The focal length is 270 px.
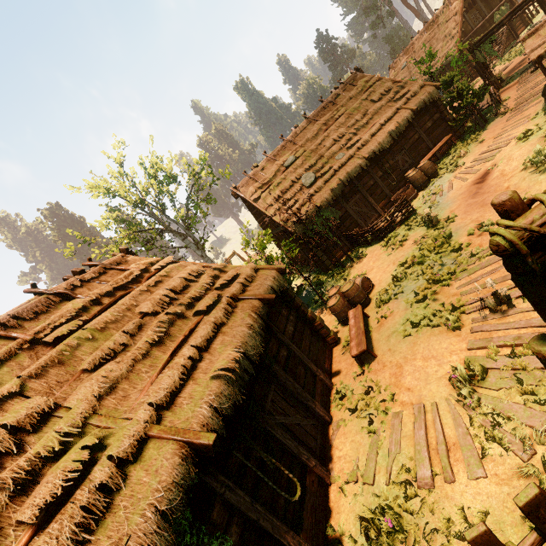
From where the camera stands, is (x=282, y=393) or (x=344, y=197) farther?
(x=344, y=197)

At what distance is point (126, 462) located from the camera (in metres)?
3.81

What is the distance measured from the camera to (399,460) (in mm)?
5254

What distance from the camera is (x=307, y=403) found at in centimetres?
698

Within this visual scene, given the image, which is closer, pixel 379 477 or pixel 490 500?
pixel 490 500

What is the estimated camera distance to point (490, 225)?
335 inches

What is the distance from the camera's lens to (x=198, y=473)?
163 inches

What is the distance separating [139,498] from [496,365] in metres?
6.27

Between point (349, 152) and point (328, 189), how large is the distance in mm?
2781

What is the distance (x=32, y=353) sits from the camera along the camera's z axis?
5.77 meters

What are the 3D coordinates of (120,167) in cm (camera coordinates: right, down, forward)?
(-1216, -841, 2180)

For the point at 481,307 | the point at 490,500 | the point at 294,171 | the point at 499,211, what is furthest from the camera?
the point at 294,171

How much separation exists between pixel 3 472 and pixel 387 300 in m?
9.49

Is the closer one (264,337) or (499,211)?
(499,211)

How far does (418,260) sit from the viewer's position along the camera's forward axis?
945 centimetres

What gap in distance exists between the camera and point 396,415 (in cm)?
597

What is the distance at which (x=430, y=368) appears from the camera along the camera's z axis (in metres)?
6.24

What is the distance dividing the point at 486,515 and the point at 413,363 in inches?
122

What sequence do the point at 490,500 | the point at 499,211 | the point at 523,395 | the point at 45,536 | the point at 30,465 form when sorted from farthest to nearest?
the point at 523,395 → the point at 490,500 → the point at 30,465 → the point at 45,536 → the point at 499,211

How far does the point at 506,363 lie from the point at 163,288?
816 cm

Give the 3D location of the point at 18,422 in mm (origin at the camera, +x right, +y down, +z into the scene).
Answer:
(-3877, 2279, 4156)

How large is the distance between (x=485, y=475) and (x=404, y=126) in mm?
17409

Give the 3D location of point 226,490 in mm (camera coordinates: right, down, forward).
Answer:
(-727, 3409, 4270)
